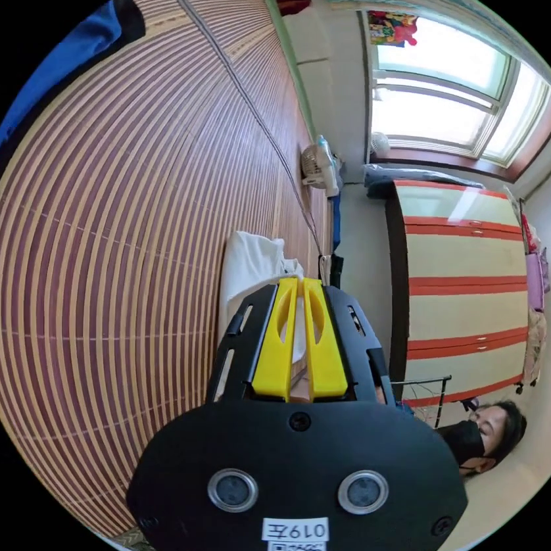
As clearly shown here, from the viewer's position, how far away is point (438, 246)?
118.1 cm

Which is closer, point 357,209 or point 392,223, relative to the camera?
point 392,223

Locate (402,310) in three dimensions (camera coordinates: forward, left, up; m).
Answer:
(1.480, -1.200, -0.326)

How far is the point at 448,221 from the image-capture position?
45.92 inches

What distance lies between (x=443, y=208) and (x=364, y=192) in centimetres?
115.1

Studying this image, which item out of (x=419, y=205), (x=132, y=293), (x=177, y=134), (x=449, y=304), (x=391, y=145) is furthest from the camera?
(x=391, y=145)

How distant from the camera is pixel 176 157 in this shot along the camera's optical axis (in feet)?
0.673

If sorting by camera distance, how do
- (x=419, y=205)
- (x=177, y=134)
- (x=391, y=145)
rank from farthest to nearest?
(x=391, y=145) → (x=419, y=205) → (x=177, y=134)

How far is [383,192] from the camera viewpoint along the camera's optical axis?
182.8 cm

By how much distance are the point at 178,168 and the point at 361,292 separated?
2.139 metres

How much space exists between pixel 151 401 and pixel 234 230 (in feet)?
0.997

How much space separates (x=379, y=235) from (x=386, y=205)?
0.414 m

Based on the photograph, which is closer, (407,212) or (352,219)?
(407,212)

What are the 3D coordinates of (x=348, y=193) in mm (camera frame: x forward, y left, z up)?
(2264, -983, 1131)

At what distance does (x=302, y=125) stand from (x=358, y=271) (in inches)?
65.27

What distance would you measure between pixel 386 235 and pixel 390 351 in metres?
1.388

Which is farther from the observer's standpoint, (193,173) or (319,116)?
(319,116)

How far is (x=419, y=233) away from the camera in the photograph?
1.259m

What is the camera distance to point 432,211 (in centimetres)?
125.6

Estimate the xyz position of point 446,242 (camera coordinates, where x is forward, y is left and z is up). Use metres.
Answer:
(1.170, -1.498, 0.309)

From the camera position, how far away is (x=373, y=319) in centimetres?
186.3

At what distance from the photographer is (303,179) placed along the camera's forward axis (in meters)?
0.879

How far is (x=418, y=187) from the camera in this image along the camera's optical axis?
137.7 cm
